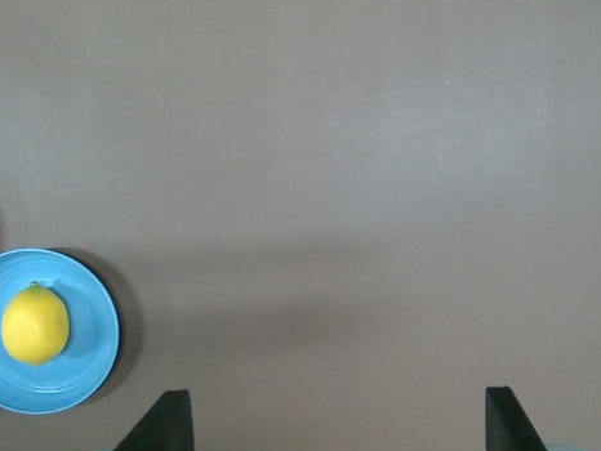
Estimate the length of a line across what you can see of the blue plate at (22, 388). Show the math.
True span ≈ 19.5 cm
Edge pixels: (38, 250), (38, 412)
Apparent span = 412 − 250 = 162 px
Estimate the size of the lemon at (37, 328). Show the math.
True span ≈ 7.8 cm
Edge pixels: (10, 301), (60, 351)
Apparent span = √((60 − 10)² + (351 − 301)²) = 71 px
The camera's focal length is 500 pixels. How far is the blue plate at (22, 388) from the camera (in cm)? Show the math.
Depth = focal length × true span / apparent span = 500 × 19.5 / 162 = 60.2 cm
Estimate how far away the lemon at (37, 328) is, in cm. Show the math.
Depth = focal length × true span / apparent span = 500 × 7.8 / 71 = 54.9 cm
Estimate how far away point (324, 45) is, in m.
0.588
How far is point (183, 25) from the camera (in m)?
0.587
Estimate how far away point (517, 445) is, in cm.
11.6
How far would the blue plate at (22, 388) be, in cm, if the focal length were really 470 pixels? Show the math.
Depth = focal length × true span / apparent span = 470 × 19.5 / 162 = 56.6 cm
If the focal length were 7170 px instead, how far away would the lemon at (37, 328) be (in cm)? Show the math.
Depth = focal length × true span / apparent span = 7170 × 7.8 / 71 = 787.7 cm
